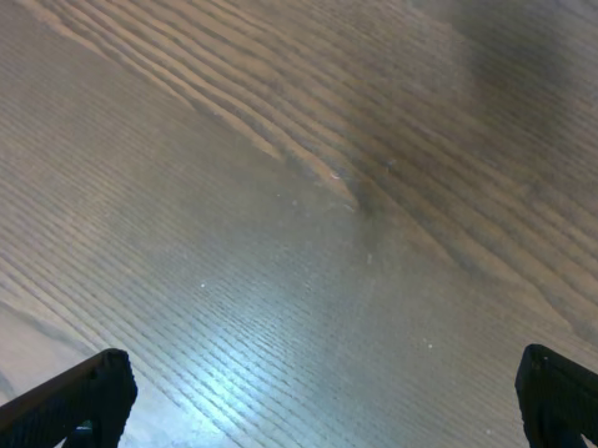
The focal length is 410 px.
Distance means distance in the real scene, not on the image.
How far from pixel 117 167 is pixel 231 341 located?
149 millimetres

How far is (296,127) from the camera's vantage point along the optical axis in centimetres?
28.5

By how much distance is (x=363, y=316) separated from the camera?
27.0 centimetres

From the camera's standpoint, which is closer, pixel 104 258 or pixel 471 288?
pixel 471 288

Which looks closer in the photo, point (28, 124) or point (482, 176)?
point (482, 176)

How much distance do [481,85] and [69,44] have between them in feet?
0.99

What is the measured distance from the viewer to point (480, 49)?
10.80 inches

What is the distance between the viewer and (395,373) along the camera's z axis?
0.868ft

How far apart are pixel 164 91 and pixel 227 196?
9.2 cm

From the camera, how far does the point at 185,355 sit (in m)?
0.28

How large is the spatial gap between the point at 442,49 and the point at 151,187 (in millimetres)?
227

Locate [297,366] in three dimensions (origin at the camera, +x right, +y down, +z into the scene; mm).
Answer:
(-1, 96, 272)

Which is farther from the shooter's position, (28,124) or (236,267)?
(28,124)

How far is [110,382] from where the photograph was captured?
8.8 centimetres

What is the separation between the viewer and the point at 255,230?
0.927ft

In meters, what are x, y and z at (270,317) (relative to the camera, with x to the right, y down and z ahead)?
(-0.019, 0.064, 0.277)

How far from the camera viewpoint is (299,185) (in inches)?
11.08

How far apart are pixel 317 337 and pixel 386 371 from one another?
50 millimetres

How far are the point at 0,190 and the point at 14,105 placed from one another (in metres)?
0.07

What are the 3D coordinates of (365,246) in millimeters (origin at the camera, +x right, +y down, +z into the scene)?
(45, 15, 273)

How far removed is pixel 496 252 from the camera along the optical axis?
0.862 ft
